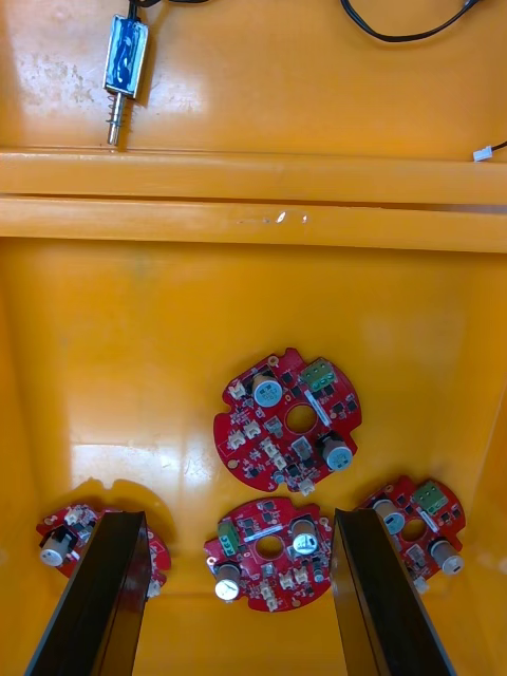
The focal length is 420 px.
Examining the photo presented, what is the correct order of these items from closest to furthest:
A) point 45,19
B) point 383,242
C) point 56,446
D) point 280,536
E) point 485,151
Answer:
point 383,242 < point 45,19 < point 485,151 < point 56,446 < point 280,536

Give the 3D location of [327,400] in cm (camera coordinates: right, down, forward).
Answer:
(5.0, 4.3, 24.6)

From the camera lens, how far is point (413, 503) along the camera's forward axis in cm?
27.5

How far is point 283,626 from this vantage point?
0.975ft

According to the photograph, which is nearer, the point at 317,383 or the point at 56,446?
the point at 317,383

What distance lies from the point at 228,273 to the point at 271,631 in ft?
0.848

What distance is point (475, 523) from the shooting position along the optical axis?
289 millimetres

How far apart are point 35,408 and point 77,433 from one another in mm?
30

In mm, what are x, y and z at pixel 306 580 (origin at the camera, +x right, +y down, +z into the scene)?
(44, 176, 286)

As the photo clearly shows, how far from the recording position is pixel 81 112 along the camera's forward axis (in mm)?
201

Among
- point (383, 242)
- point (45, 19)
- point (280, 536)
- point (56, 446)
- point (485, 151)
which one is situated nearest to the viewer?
point (383, 242)

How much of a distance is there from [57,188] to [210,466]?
19.0 cm

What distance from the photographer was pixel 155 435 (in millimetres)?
261

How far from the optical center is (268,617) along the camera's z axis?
30.1 centimetres

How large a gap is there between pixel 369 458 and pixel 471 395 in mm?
76

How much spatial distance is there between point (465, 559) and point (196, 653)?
20.3cm

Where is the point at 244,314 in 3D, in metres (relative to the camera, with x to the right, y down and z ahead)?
(0.001, -0.008, 0.235)

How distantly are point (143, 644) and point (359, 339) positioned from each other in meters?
0.258

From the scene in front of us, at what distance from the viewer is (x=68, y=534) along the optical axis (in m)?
0.273

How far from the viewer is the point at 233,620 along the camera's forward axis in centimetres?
29.9

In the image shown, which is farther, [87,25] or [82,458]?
[82,458]

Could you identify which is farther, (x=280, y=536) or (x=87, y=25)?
(x=280, y=536)

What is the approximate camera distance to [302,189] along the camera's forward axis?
0.155 meters
